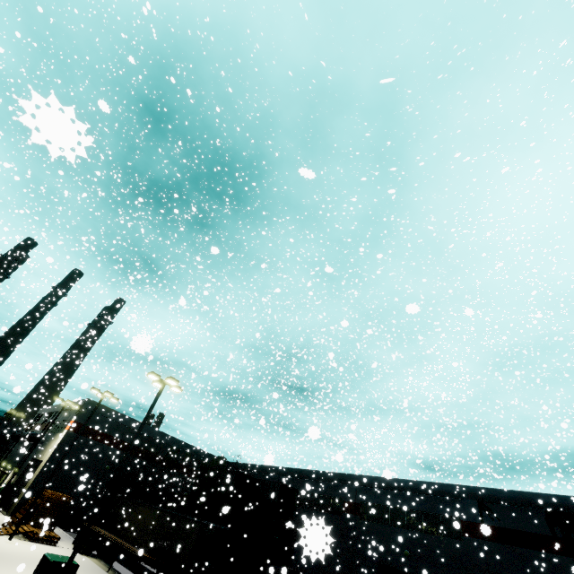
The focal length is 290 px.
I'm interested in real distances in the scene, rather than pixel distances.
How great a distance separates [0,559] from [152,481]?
22.9m

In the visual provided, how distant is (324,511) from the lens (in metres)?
30.5

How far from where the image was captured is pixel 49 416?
132 ft

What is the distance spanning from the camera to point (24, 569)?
567 inches

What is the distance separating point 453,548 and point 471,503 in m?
3.59

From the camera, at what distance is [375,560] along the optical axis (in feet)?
82.4

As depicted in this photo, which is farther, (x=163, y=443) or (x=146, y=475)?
(x=163, y=443)

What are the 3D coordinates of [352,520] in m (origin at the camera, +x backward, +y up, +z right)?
(-28.02, -22.81, 6.35)

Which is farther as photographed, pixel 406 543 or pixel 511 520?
pixel 406 543

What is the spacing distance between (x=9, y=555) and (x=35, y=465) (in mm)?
20874

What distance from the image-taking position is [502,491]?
22.6m

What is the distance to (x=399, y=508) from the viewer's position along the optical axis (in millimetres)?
26453

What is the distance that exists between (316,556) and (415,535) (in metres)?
32.3

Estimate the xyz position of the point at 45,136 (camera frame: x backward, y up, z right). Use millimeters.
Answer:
(-813, 426, -685)

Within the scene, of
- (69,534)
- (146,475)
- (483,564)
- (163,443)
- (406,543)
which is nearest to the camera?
(483,564)

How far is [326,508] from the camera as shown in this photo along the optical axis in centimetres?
3055

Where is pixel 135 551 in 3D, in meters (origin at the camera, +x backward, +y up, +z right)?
(-18.34, -16.88, -9.66)

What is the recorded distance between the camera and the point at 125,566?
2269cm

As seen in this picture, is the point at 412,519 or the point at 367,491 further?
the point at 367,491

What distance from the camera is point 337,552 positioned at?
89.5 feet

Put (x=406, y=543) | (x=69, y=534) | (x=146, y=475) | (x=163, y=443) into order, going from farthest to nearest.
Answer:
(x=163, y=443)
(x=146, y=475)
(x=69, y=534)
(x=406, y=543)

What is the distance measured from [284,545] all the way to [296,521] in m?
9.20

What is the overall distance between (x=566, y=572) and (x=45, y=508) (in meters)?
38.2
